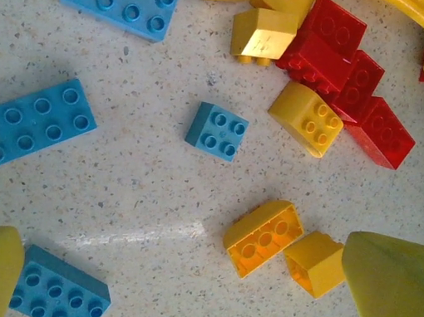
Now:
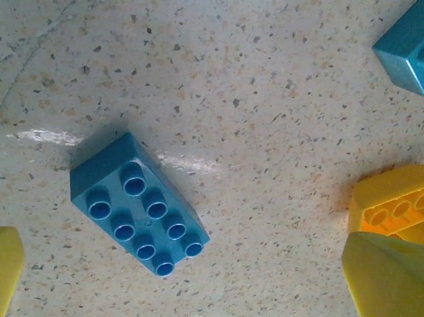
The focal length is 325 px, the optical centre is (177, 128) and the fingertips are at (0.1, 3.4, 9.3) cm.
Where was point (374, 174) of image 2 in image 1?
[242, 217]
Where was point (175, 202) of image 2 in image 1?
[71, 283]
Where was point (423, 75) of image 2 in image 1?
[216, 151]
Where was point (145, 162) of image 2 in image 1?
[41, 262]
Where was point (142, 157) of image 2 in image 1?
[40, 259]
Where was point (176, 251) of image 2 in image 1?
out of view
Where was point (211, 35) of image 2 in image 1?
[64, 172]
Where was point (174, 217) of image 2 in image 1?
[73, 293]
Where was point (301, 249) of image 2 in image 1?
[215, 291]
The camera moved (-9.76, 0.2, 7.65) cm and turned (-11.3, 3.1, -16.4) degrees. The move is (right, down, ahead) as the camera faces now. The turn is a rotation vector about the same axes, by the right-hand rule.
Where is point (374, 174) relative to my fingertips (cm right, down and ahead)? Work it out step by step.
Match in image 1: (242, 217)
Lens distortion: small
Without the rotation = (242, 217) rotated by (11.3, -3.1, 16.4) degrees = (204, 163)
Shift in x = 204 - 374 = -170 px
Pixels from centre = 204 - 177 = 27 px
Depth = (focal length * move right - pixels from centre * move ahead) / shift = (325 * (-9.76) - 27 * 7.65) / (-170) = (-3172 - 206.55) / (-170) = -3378.55 / (-170) = 19.9 cm
Right of the camera ~ 12.2 cm
Down from the camera ~ 2.9 cm
From the fingertips = (right, down, depth) - fingertips = (12.2, 2.9, 19.9) - (0.1, 3.4, 9.3) = (12.1, -0.5, 10.6) cm
Is that point where the fingertips would close? no
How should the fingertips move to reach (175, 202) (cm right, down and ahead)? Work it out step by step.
Match in image 1: (71, 283)
Lens distortion: small
Without the rotation = (71, 283) rotated by (11.3, -3.1, 16.4) degrees = (29, 177)
Shift in x = 29 - 175 = -146 px
Pixels from centre = 29 - 177 = -148 px
Depth = (focal length * move right - pixels from centre * move ahead) / shift = (325 * (-9.76) - (-148) * 7.65) / (-146) = (-3172 - (-1132.2)) / (-146) = -2039.8 / (-146) = 14.0 cm
Right of the camera = (x - centre x) * depth / focal length = (175 - 177) * 14.0 / 325 = -0.1 cm
Down from the camera = (y - centre y) * depth / focal length = (202 - 128) * 14.0 / 325 = 3.2 cm
From the fingertips = (right, down, depth) - fingertips = (-0.1, 3.2, 14.0) - (0.1, 3.4, 9.3) = (-0.2, -0.2, 4.7) cm
Is that point where the fingertips would close? no
